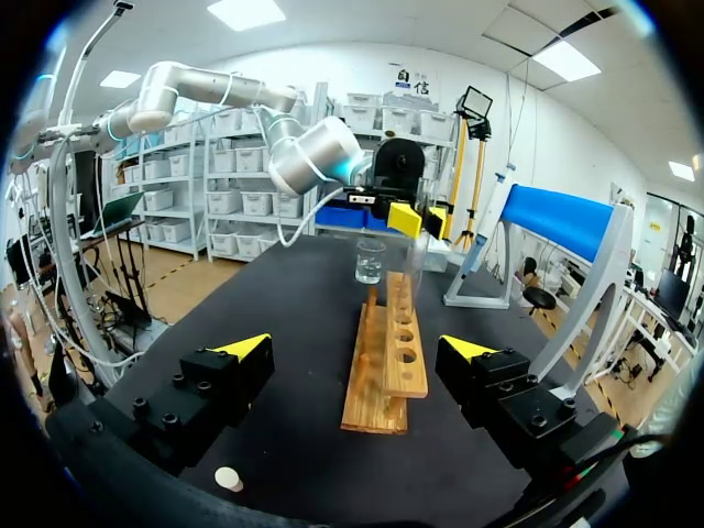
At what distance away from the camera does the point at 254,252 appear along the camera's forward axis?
211.9cm

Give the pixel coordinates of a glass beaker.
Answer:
(369, 261)

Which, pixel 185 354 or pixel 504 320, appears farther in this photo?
pixel 504 320

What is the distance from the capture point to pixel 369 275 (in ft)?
1.702

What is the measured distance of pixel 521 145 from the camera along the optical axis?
198.4 centimetres

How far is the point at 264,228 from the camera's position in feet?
7.663

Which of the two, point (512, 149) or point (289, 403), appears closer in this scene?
point (289, 403)

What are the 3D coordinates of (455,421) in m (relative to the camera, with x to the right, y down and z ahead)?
(0.114, 0.188, 0.199)

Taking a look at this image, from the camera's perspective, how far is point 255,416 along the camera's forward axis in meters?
0.191

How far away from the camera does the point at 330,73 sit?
1.922 meters

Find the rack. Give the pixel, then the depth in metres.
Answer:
[387,353], 0.203 metres

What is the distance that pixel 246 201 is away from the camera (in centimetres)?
200.1

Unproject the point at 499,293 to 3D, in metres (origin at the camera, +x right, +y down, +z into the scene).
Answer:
(0.372, 0.092, 0.517)

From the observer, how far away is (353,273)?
57.0 cm

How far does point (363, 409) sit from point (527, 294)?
5.833 feet

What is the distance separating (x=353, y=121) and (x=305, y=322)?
1.887 metres

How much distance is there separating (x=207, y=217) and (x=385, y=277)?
226.4 centimetres

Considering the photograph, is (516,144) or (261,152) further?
(516,144)

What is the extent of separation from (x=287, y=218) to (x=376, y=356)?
6.359 ft

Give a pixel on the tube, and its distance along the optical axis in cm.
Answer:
(417, 250), 22.9 cm
